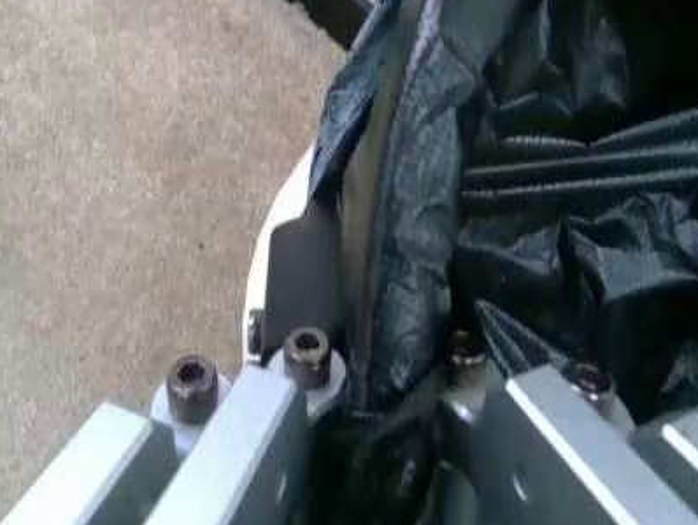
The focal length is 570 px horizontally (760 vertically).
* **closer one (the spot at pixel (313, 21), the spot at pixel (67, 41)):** The spot at pixel (67, 41).
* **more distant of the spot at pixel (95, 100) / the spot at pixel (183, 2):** The spot at pixel (183, 2).
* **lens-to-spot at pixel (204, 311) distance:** 41.0 cm.
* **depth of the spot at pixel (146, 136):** 44.3 cm.
